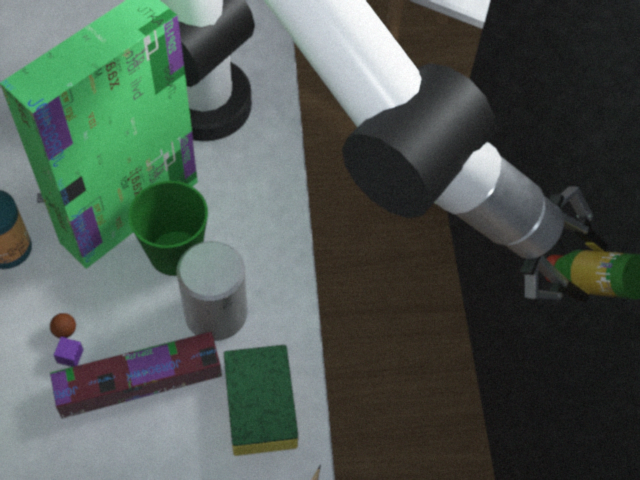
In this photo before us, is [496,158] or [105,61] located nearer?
[496,158]

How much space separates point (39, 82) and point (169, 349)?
32.9 cm

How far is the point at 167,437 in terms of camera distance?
1.066 meters

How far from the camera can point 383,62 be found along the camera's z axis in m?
0.834

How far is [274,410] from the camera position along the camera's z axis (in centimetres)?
104.6

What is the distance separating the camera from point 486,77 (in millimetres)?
1716

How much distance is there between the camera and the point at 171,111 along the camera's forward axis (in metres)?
1.087

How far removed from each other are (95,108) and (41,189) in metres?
0.150

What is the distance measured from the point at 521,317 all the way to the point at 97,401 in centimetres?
76.9

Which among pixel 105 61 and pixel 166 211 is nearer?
pixel 105 61

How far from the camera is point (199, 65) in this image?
1.137m

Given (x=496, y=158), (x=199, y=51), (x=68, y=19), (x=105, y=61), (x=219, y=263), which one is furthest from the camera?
(x=68, y=19)

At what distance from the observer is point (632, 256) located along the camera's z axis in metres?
0.947

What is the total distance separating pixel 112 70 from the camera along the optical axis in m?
0.960

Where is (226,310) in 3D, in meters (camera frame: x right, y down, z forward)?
(-0.103, 0.077, 1.065)

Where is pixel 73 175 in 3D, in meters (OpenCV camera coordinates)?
(-0.260, -0.068, 1.024)

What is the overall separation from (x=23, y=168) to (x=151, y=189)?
218mm
